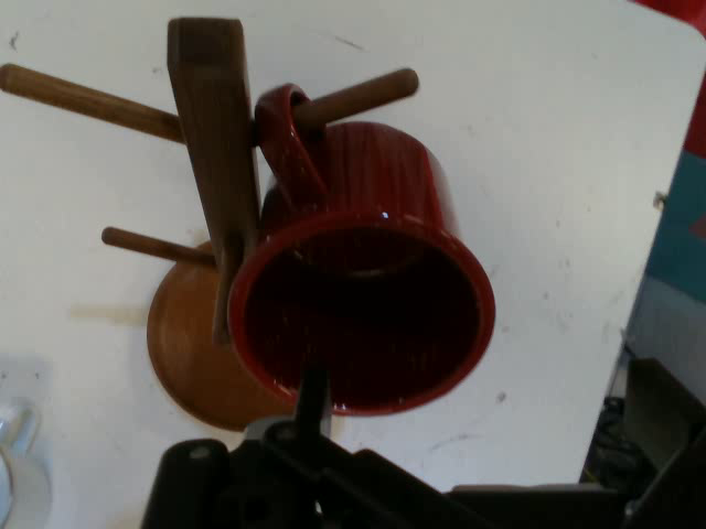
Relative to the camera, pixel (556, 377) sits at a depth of 19 in.
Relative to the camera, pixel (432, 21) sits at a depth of 24 in.
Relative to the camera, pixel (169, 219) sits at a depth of 21 in.
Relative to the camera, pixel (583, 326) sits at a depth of 20 in.
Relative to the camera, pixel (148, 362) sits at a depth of 19 in.
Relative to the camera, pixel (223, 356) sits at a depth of 18 in.
